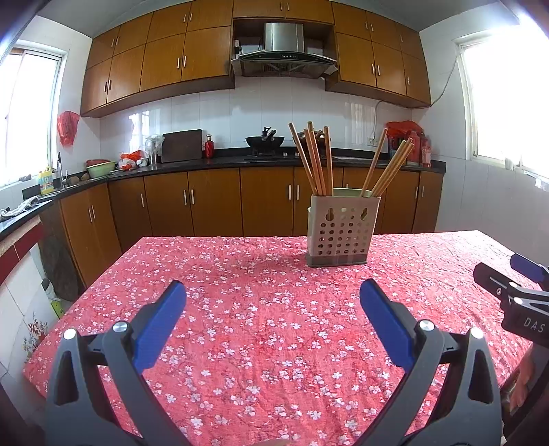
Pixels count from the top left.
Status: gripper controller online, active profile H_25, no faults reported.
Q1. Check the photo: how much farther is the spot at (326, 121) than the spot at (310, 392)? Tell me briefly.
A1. Around 1.688 m, I think.

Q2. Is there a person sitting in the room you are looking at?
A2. No, nobody is there.

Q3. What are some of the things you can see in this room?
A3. Cabinets, a range hood, a wok, windows, a container of wooden sticks.

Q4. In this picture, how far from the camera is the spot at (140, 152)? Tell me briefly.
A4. 1.736 m from the camera.

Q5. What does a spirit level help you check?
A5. Whether a surface is level or plumb.

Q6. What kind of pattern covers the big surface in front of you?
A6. A dense, speckled red and white pattern.

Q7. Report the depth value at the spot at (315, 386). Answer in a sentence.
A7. Its depth is about 0.169 m.

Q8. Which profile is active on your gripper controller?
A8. The active profile is H_25.

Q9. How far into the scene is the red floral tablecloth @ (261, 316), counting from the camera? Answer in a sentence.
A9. It's about 0.277 m away.

